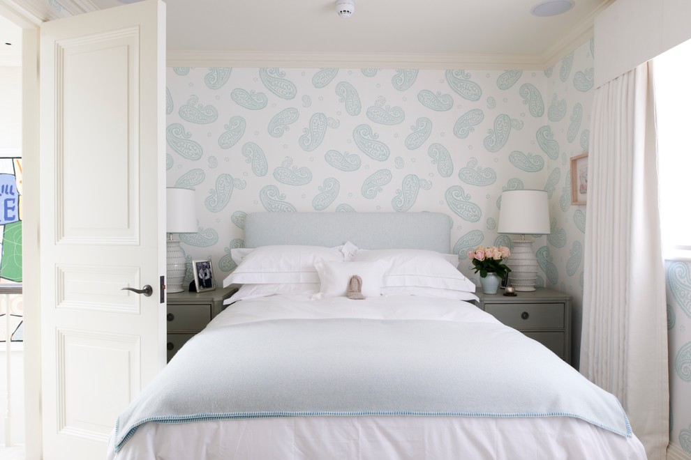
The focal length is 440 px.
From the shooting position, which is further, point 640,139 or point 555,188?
point 555,188

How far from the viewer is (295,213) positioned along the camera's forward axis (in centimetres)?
342

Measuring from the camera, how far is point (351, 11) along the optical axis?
8.77 feet

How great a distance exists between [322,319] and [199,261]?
1442 millimetres

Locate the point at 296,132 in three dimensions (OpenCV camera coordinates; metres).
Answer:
(-0.39, -0.78, 3.51)

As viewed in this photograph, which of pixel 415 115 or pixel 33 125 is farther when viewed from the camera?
pixel 415 115

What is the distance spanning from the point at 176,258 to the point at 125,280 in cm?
119

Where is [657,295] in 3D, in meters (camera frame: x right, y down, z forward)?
(1.57, 0.33, 2.21)

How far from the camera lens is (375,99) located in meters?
3.52

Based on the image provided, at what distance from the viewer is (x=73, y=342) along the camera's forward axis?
84.5 inches

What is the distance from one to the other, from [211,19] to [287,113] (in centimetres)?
87

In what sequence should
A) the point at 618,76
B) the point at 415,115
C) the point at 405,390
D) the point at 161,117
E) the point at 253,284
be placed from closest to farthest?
1. the point at 405,390
2. the point at 161,117
3. the point at 618,76
4. the point at 253,284
5. the point at 415,115

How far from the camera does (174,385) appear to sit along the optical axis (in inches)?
56.7

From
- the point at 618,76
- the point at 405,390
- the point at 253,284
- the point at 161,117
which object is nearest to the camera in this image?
the point at 405,390

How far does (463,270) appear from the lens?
354cm

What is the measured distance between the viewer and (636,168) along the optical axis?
7.45 feet

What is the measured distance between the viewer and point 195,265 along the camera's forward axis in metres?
3.17

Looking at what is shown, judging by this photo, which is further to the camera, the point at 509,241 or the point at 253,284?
the point at 509,241

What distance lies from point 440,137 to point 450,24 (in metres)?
0.86

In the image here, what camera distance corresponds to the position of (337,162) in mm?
3512

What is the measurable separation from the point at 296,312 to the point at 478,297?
1327 mm

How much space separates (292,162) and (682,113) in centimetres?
250

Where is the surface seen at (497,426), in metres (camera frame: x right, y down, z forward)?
(0.48, 0.63, 1.40)
